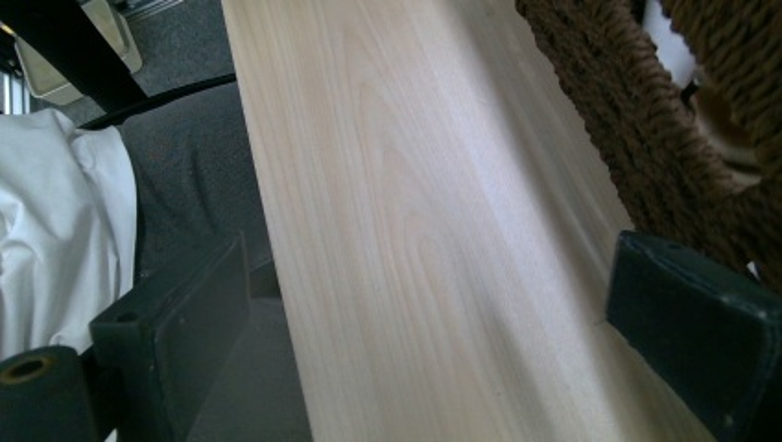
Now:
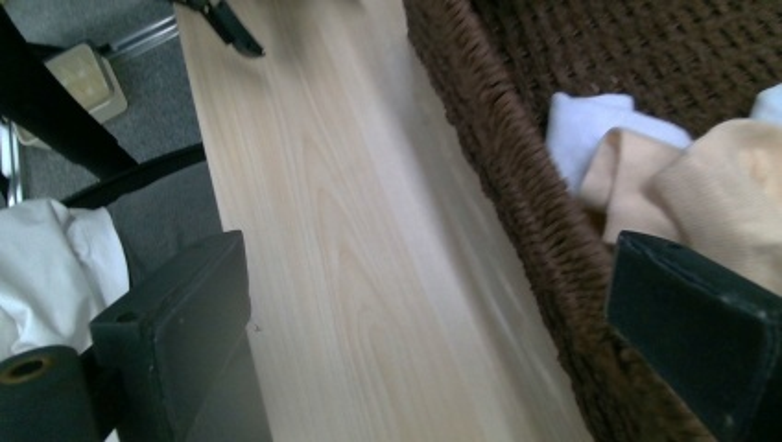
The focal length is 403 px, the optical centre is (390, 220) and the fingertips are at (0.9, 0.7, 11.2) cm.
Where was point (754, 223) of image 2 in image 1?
out of view
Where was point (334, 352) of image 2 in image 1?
[375, 263]
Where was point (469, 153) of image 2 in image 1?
[545, 38]
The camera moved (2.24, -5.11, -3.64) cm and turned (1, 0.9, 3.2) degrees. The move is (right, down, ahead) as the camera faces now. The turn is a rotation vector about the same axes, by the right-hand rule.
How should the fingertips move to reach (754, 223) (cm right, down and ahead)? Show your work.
Same point in image 1: out of view, so can't triangulate
Depth: about 16.0 cm
Right of the camera = (x - centre x) * depth / focal length = (754 - 390) * 16.0 / 403 = 14.5 cm
Down from the camera = (y - centre y) * depth / focal length = (223 - 220) * 16.0 / 403 = 0.1 cm
Offset = (right, down, depth) - fingertips = (14.5, 0.1, 16.0) - (0.9, 0.7, 11.2) = (13.6, -0.6, 4.8) cm
Would the fingertips close on that exact spot? no
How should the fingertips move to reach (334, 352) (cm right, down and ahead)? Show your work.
Same point in image 1: (375, 263)
Lens distortion: small
Corrected for the turn = (375, 263) rotated by (-1, -0.9, -3.2) degrees = (371, 271)
Shift in y = 271 - 352 = -81 px
Pixels from centre = 271 - 220 = 51 px
Depth = (focal length * move down - pixels from centre * move ahead) / shift = (403 * (-5.11) - 51 * (-3.64)) / (-81) = (-2059.33 - (-185.64)) / (-81) = -1873.69 / (-81) = 23.1 cm
Right of the camera = (x - centre x) * depth / focal length = (334 - 390) * 23.1 / 403 = -3.2 cm
Down from the camera = (y - centre y) * depth / focal length = (352 - 220) * 23.1 / 403 = 7.6 cm
Offset = (right, down, depth) - fingertips = (-3.2, 7.6, 23.1) - (0.9, 0.7, 11.2) = (-4.1, 6.9, 11.9) cm
Would the fingertips close on that exact spot? no
